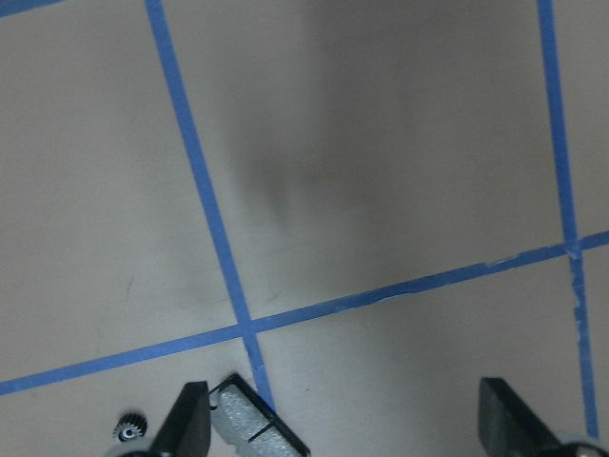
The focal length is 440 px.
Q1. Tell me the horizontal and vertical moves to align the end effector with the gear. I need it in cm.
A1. The offset is 14.2 cm to the left and 10.3 cm down.

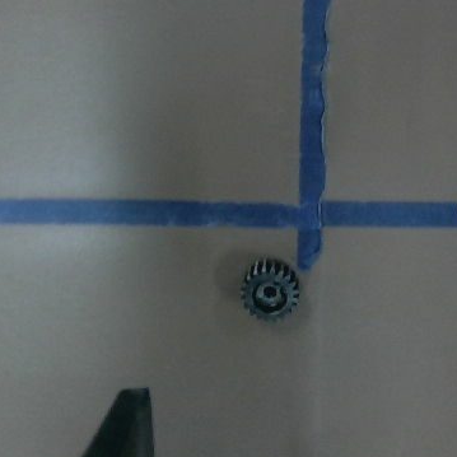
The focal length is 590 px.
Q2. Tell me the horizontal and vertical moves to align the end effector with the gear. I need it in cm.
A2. The offset is 1.7 cm to the left and 1.0 cm up.

